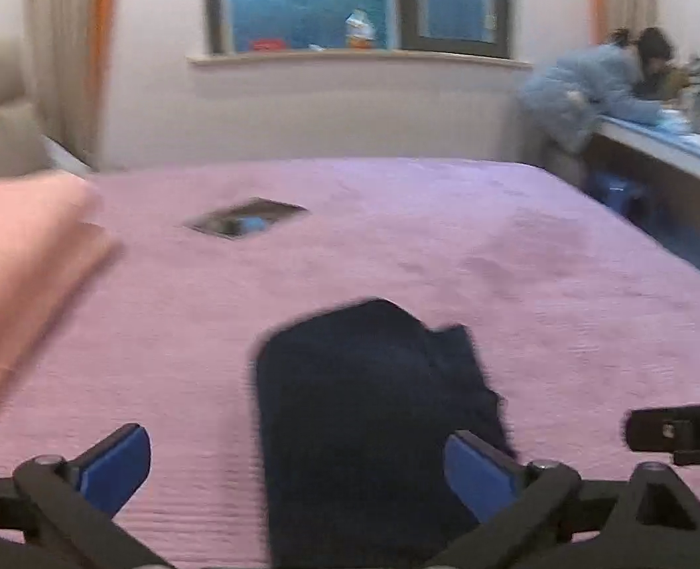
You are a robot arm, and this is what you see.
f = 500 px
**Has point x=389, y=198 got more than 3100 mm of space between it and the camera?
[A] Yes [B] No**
[B] No

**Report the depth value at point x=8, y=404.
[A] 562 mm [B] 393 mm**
[A] 562 mm

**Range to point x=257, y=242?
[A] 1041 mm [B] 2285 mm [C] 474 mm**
[A] 1041 mm

